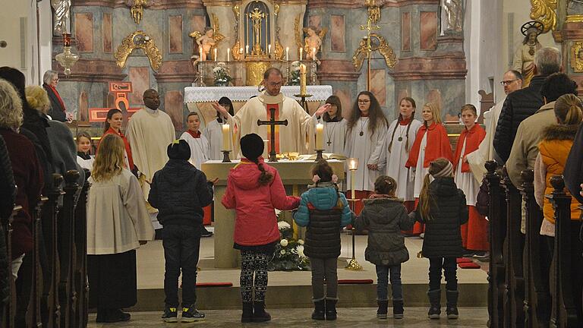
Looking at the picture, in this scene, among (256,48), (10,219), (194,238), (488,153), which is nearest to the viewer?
(10,219)

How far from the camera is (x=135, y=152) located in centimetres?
1327

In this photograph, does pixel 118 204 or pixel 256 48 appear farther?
pixel 256 48

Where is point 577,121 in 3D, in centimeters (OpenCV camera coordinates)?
(170, -25, 643)

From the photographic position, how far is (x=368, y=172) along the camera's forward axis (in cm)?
1408

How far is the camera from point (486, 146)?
11.3 meters

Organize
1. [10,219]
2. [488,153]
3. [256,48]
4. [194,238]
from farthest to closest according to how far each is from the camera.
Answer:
[256,48], [488,153], [194,238], [10,219]

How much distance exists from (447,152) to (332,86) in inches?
314

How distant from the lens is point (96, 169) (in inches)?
354

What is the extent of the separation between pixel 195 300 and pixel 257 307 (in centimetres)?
53

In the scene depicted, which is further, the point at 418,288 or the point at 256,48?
the point at 256,48

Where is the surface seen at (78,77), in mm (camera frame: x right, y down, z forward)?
(-3912, -1583, 19891)

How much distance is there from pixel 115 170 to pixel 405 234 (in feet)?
18.8

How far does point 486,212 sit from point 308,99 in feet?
25.7

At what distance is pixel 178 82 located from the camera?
20.7 m

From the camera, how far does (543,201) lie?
6383 mm

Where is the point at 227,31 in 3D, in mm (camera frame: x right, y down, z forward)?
(-1221, -2522, 20609)

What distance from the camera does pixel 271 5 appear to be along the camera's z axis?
803 inches

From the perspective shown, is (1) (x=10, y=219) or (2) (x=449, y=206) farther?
(2) (x=449, y=206)

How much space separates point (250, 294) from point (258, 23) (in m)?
12.1

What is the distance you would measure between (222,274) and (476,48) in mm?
10262

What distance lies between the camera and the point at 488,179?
25.4ft

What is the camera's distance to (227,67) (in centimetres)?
2000
